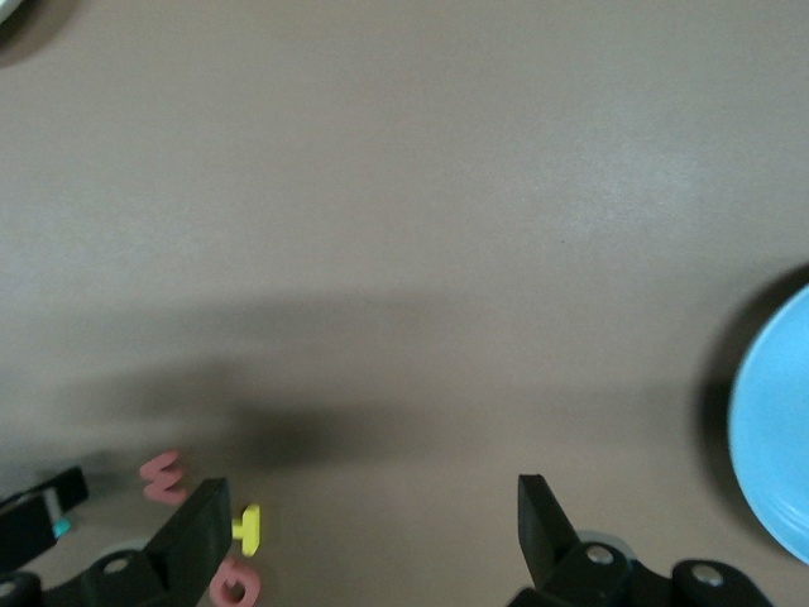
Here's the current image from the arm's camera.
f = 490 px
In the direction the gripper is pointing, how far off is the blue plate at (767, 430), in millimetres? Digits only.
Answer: 120
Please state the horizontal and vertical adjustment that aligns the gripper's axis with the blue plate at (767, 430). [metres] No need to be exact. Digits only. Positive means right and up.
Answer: (0.23, -0.03)
